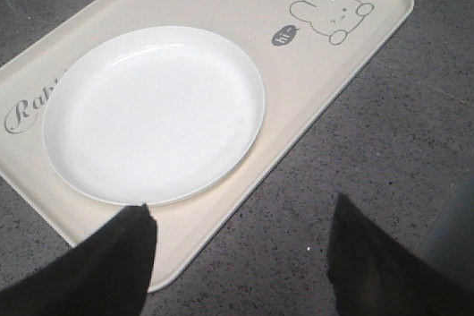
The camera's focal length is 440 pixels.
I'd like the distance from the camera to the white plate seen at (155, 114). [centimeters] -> 38.0 cm
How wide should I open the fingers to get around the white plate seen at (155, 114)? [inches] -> 7.2 in
